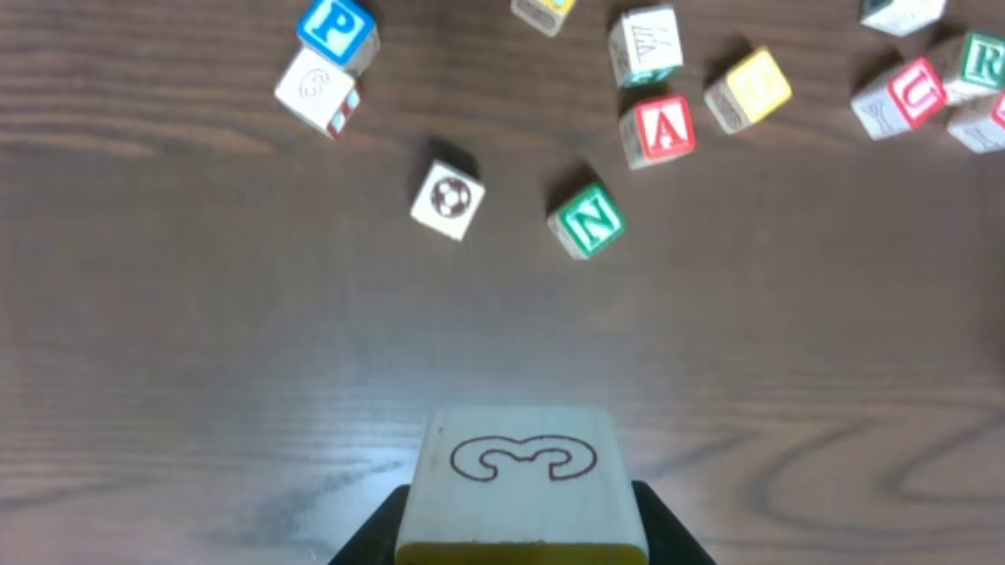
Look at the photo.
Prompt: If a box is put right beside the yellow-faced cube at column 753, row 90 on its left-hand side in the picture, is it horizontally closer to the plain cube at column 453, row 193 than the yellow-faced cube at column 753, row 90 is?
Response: yes

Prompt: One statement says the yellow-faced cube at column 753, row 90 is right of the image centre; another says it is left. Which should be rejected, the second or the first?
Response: the second

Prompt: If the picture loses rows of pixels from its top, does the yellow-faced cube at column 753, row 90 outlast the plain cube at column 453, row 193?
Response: no

